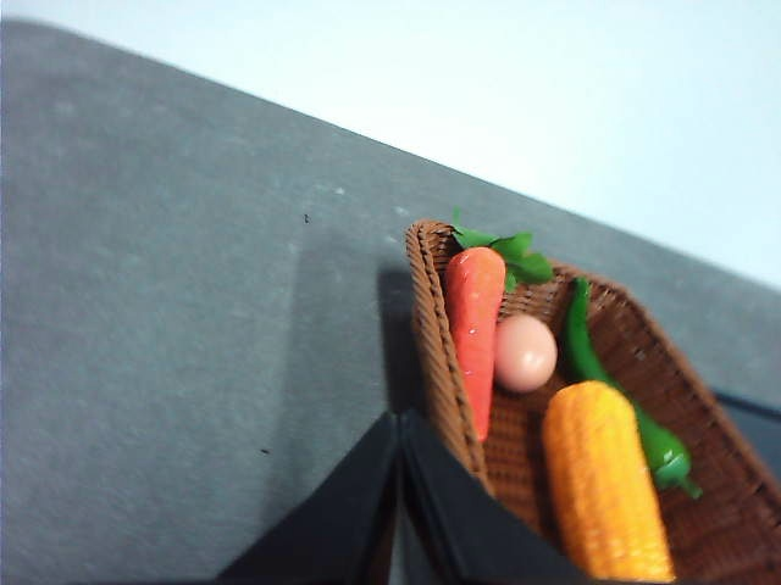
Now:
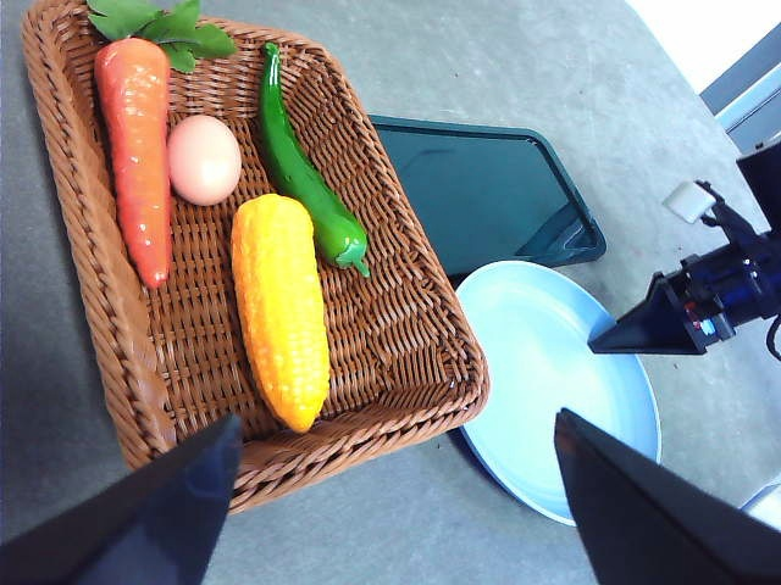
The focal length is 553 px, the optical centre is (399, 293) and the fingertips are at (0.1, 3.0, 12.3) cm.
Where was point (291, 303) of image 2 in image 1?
[628, 485]
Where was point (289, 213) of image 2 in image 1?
[615, 401]
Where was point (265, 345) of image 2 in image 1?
[597, 526]
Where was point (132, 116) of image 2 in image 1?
[475, 300]
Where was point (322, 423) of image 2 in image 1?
out of view
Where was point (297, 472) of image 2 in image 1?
out of view
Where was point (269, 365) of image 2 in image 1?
[602, 550]
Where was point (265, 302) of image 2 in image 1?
[597, 478]
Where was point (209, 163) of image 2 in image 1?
[529, 352]
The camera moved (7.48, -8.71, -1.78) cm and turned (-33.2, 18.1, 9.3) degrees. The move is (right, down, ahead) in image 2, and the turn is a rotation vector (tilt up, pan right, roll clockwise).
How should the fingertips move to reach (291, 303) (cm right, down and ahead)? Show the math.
Match in image 1: (628, 485)
Lens distortion: small
Corrected for the turn = (628, 485) rotated by (33.2, -18.1, -9.3) degrees = (436, 129)
Disparity in y = 129 − 303 = -174 px
Pixels from centre = 129 − 293 = -164 px
Depth = (focal length × move down − pixels from centre × move ahead) / disparity = (553 × (-8.71) − (-164) × (-1.78)) / (-174) = (-4816.63 − 291.92) / (-174) = -5108.55 / (-174) = 29.4 cm
Right of the camera = (x − centre x) × depth / focal length = (291 − 399) × 29.4 / 553 = -5.7 cm
Down from the camera = (y − centre y) × depth / focal length = (303 − 293) × 29.4 / 553 = 0.5 cm
From the fingertips = (right, down, depth) − fingertips = (-5.7, 0.5, 29.4) − (0.1, 3.0, 12.3) = (-5.8, -2.5, 17.1) cm
Between the fingers? no
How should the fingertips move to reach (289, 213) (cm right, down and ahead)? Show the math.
Match in image 1: (615, 401)
Lens distortion: small
Corrected for the turn = (615, 401) rotated by (33.2, -18.1, -9.3) degrees = (422, 47)
Disparity in y = 47 − 213 = -166 px
Pixels from centre = 47 − 293 = -246 px
Depth = (focal length × move down − pixels from centre × move ahead) / disparity = (553 × (-8.71) − (-246) × (-1.78)) / (-166) = (-4816.63 − 437.88) / (-166) = -5254.51 / (-166) = 31.7 cm
Right of the camera = (x − centre x) × depth / focal length = (289 − 399) × 31.7 / 553 = -6.3 cm
Down from the camera = (y − centre y) × depth / focal length = (213 − 293) × 31.7 / 553 = -4.6 cm
From the fingertips = (right, down, depth) − fingertips = (-6.3, -4.6, 31.7) − (0.1, 3.0, 12.3) = (-6.4, -7.6, 19.4) cm
Between the fingers? no
